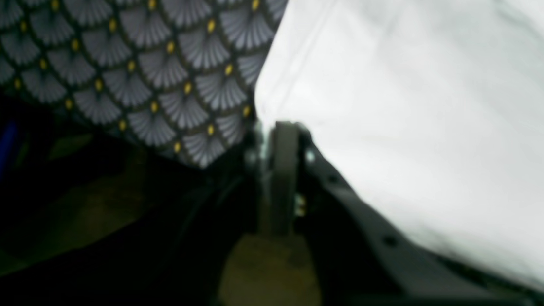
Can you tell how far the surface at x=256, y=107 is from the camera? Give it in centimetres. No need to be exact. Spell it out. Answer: sixteen centimetres
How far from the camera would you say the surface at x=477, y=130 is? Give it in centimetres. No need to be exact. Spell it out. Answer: fifteen centimetres
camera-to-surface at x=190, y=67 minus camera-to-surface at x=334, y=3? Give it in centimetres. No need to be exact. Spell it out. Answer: two centimetres
